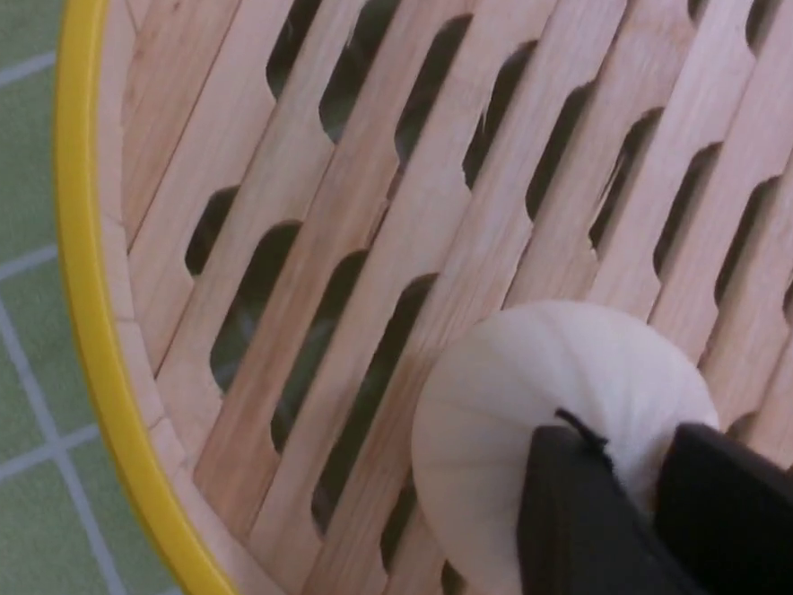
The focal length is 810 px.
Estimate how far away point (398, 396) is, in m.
0.148
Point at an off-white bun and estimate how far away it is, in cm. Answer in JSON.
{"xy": [559, 354], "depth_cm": 12.7}
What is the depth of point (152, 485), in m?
0.117
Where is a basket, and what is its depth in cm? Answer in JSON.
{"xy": [396, 141], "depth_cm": 15.3}
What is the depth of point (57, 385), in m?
0.180
